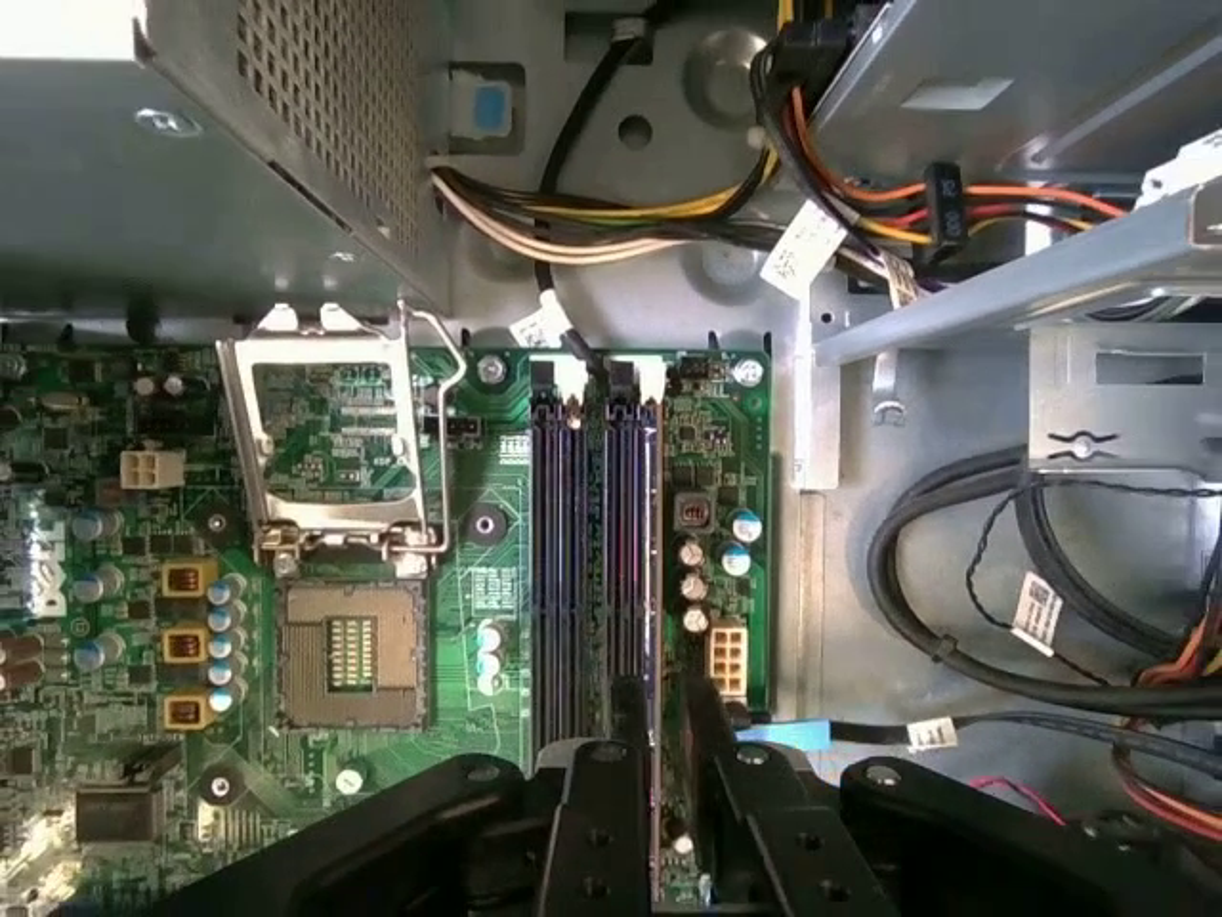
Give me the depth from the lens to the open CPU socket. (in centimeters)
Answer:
21.1
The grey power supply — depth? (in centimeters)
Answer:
8.5
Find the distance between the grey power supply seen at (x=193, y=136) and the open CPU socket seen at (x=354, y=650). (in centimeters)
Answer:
15.7
